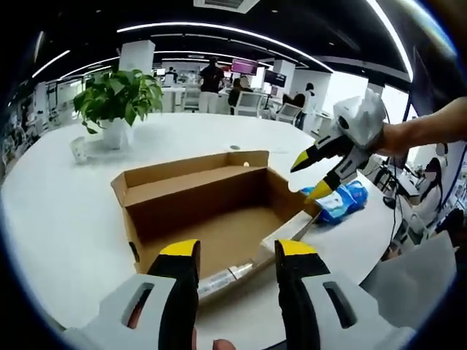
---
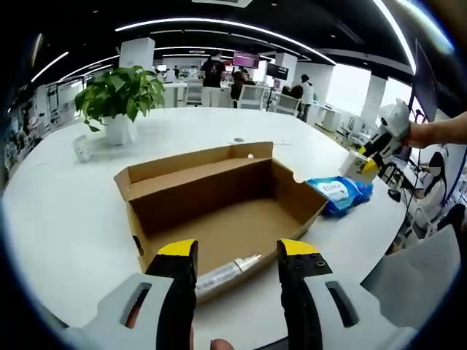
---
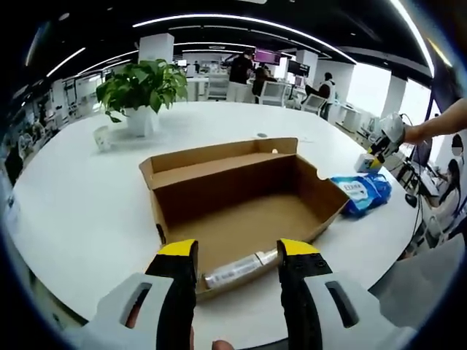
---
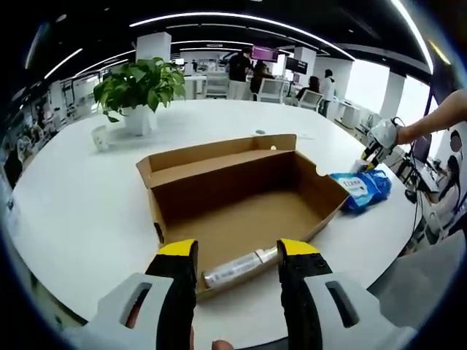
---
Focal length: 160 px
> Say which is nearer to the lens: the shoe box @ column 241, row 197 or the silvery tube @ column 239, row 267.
The silvery tube.
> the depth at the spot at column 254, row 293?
Approx. 16.9 cm.
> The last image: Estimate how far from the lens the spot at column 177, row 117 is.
Approx. 65.8 cm.
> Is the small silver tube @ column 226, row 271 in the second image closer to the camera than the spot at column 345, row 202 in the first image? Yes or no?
Yes.
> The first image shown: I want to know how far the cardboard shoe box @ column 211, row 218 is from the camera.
Approx. 29.3 cm.
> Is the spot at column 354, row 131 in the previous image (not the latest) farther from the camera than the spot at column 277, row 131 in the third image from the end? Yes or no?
Yes.
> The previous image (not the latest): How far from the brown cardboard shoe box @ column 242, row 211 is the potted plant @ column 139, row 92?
Approx. 47.0 cm.
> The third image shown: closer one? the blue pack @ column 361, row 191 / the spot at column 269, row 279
The spot at column 269, row 279.
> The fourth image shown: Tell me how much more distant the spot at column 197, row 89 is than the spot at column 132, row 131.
Approx. 235.5 cm.
